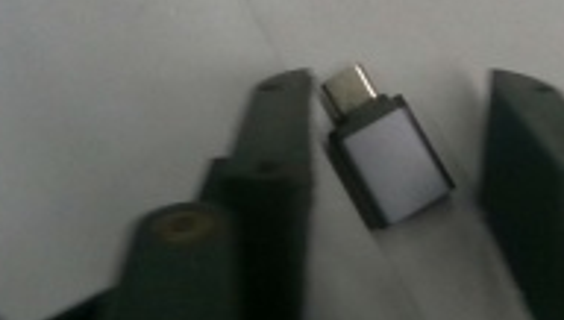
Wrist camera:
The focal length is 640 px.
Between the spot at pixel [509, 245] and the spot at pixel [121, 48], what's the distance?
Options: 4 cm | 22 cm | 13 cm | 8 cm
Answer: 8 cm
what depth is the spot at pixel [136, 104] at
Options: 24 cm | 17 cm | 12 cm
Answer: 12 cm
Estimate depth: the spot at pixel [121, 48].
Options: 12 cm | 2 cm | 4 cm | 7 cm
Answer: 12 cm
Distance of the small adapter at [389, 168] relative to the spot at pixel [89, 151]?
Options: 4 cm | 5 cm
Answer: 5 cm
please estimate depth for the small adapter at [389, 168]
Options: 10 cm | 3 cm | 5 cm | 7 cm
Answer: 10 cm
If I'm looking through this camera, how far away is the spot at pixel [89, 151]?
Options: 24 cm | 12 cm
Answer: 12 cm
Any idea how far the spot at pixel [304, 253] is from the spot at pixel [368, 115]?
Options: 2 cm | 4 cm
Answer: 4 cm
